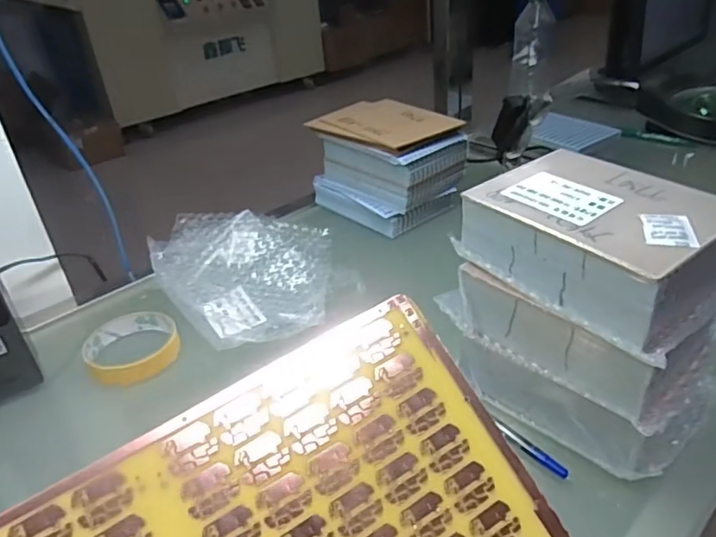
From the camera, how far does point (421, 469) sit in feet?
0.73

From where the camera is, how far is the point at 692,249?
32.6cm

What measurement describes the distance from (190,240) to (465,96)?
533 mm

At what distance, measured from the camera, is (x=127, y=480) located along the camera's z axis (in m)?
0.21

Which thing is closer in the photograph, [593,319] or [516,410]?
[593,319]

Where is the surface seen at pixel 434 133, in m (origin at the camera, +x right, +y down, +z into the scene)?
(0.092, -0.161, 0.670)

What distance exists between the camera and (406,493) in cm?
21.8

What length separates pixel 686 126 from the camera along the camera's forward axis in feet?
1.77

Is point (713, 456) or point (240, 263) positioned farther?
point (240, 263)

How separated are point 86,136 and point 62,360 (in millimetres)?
2248

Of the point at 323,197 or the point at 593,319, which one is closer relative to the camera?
the point at 593,319

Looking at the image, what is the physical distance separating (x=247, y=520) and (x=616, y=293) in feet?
0.79

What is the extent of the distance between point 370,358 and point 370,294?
363 millimetres

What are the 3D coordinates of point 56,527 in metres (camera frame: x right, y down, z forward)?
(-0.103, 0.088, 0.200)

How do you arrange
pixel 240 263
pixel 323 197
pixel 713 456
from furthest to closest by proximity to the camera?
pixel 323 197, pixel 240 263, pixel 713 456

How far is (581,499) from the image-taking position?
0.40 metres

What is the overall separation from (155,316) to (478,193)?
34.9 centimetres

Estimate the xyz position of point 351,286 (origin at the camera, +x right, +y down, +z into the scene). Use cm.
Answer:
(-0.6, 1.9, 60.1)

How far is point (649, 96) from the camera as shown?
1.839 feet

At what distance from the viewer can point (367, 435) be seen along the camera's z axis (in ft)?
0.74

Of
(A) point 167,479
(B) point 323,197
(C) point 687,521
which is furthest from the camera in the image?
(B) point 323,197

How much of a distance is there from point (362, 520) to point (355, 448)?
26mm

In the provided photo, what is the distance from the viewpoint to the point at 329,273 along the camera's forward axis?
61.7 cm
